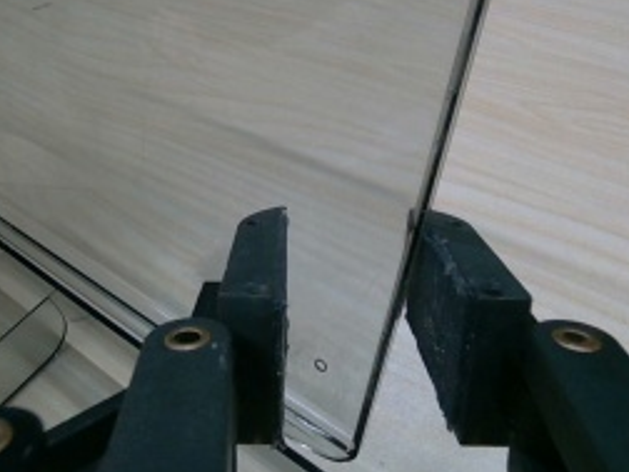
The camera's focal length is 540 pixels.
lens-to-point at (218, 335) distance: 0.068m
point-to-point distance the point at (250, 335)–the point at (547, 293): 0.159m
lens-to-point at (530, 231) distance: 0.220m
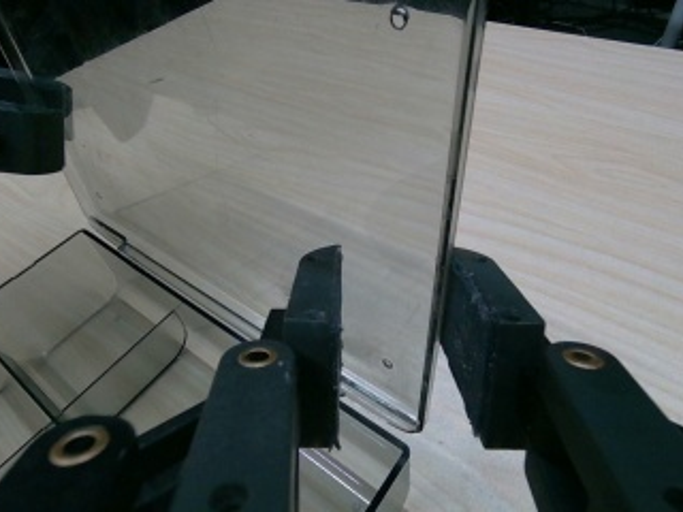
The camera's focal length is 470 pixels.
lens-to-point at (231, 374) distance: 0.065m
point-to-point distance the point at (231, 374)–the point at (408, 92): 0.047m
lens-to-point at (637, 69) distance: 0.333m
